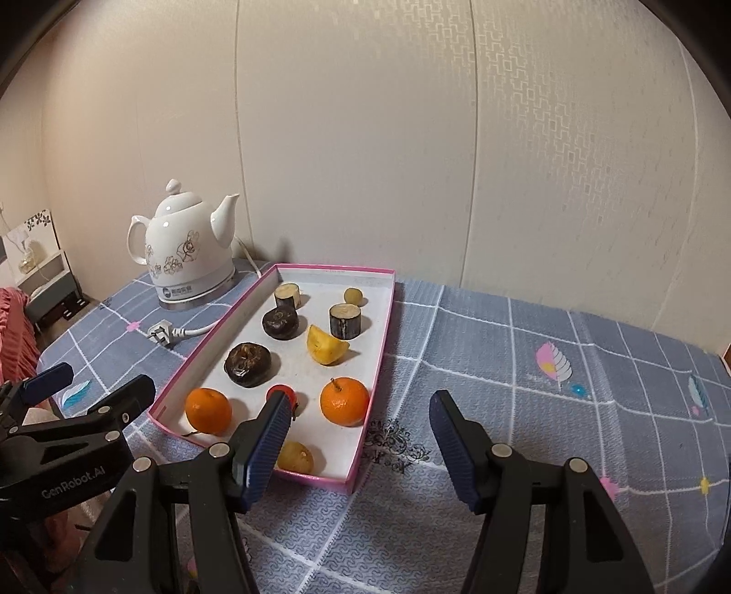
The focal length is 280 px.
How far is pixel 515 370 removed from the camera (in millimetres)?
267

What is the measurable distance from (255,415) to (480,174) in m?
0.39

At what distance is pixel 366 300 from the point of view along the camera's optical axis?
38.0 cm

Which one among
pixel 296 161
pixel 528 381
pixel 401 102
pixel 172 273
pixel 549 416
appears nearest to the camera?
pixel 549 416

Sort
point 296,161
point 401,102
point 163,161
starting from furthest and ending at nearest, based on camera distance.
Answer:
1. point 163,161
2. point 296,161
3. point 401,102

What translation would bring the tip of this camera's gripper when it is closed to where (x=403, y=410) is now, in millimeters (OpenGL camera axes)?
(36, -44, -107)

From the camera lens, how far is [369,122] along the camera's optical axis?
32.8cm

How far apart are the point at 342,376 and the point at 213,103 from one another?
1.778 feet

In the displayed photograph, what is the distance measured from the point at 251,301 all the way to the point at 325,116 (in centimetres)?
29.5

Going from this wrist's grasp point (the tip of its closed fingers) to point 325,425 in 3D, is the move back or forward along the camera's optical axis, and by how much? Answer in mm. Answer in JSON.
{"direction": "forward", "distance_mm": 94}

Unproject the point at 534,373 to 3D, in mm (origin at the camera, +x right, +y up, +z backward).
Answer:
(189, -60, -260)

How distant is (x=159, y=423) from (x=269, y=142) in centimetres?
43.7

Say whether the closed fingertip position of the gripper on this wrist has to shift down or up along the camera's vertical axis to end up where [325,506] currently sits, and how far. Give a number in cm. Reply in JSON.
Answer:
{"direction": "down", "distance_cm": 9.6}

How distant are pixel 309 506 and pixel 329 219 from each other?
15.84 inches

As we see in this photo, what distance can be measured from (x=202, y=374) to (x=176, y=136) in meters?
0.54

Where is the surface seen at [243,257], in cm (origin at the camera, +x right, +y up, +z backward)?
(-24.2, 12.7, -53.9)

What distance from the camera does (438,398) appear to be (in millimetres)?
103

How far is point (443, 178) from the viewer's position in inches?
13.47

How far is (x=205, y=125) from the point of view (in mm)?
395

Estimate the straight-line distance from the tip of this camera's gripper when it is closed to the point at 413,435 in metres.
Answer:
0.11

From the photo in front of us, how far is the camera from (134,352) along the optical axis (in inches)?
11.72

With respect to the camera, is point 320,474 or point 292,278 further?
point 292,278

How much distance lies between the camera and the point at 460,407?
235mm

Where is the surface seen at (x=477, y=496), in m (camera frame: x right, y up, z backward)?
(0.032, -0.049, -0.061)

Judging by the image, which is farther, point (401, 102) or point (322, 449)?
point (401, 102)

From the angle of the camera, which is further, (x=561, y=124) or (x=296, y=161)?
(x=296, y=161)

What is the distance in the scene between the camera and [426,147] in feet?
1.07
